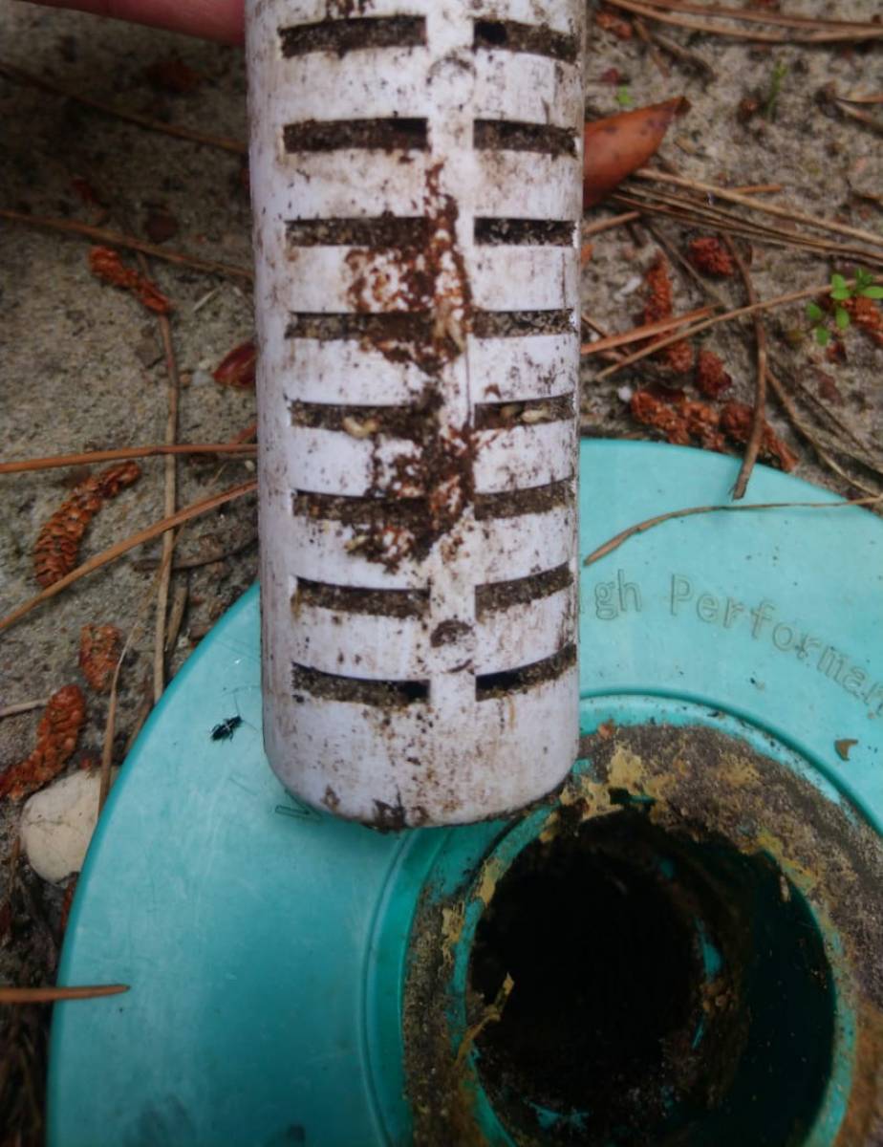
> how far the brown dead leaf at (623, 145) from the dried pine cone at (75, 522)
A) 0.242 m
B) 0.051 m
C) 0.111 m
C
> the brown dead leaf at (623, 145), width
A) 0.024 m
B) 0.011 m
B
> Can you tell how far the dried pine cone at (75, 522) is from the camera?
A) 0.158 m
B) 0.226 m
B
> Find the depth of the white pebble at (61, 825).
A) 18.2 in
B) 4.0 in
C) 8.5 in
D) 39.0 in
C
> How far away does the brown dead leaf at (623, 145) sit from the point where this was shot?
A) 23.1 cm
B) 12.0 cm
A
